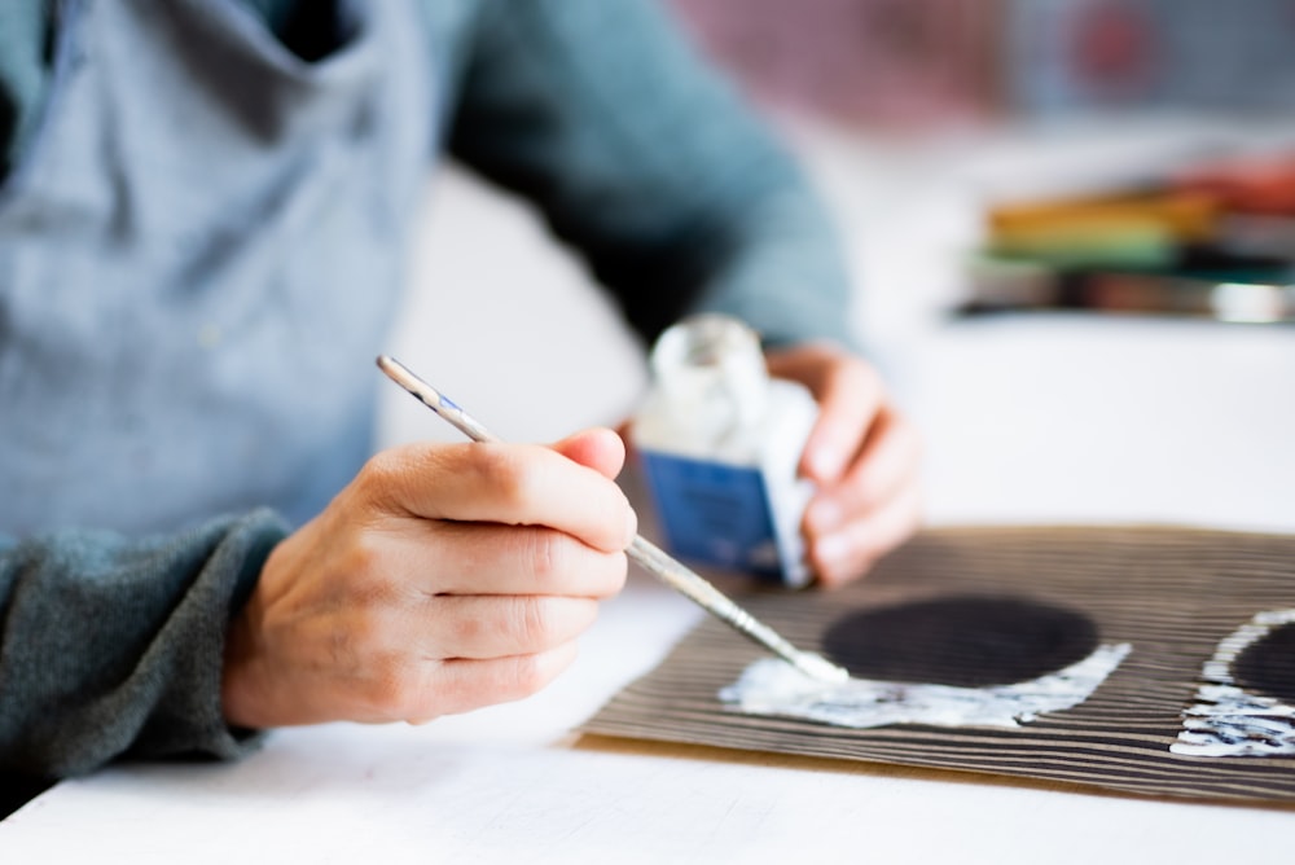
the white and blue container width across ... 5.6 cm
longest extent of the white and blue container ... 8.5 cm
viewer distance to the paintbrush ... 53.3 cm
